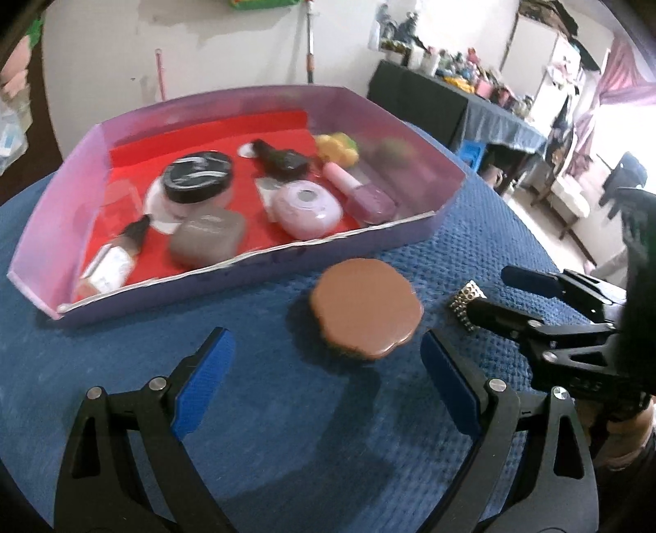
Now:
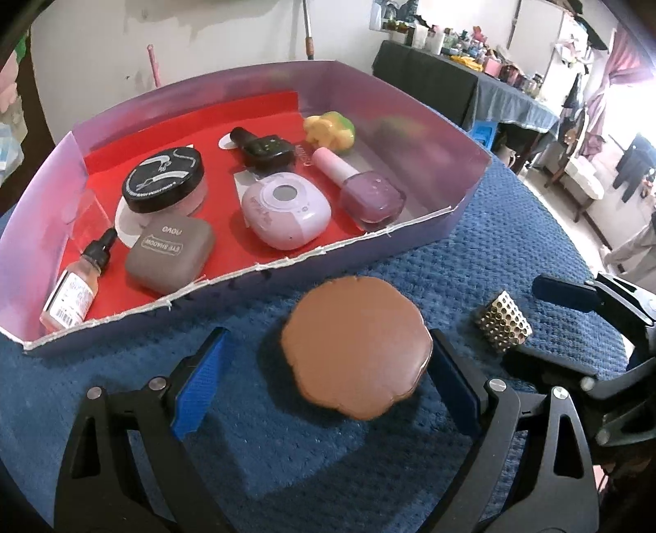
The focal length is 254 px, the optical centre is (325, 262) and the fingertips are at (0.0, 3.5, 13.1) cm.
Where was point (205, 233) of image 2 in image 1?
[242, 222]
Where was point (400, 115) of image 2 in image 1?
[396, 138]
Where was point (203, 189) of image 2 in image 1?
[232, 189]
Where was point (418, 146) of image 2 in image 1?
[410, 164]
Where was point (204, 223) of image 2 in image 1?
[240, 215]
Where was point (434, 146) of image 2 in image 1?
[423, 165]
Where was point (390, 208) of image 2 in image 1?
[386, 213]
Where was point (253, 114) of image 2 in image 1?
[268, 128]
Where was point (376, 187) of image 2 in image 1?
[376, 197]
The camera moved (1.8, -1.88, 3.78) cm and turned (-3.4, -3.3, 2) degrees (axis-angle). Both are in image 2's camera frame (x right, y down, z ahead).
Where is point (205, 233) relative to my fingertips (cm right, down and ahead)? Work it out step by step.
In image 1: (242, 222)
Lens distortion: too large to triangulate
Estimated depth ~ 12.9 cm
Right of the camera ~ -6.7 cm
Down from the camera ~ -1.6 cm
From the fingertips = (right, down, depth) - fingertips = (-6.7, -1.6, 12.9) - (0.0, 3.5, 13.1) = (-6.7, -5.1, -0.2) cm
If I closed now, would that point be between the fingertips? no
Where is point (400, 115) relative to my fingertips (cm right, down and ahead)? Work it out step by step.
In image 1: (396, 138)
Lens distortion: too large to triangulate
Estimated depth ~ 16.8 cm
Right of the camera ~ 5.8 cm
Down from the camera ~ -11.5 cm
From the fingertips = (right, down, depth) - fingertips = (5.8, -11.5, 16.8) - (0.0, 3.5, 13.1) = (5.8, -15.0, 3.7) cm
If I closed now, would that point be between the fingertips? no
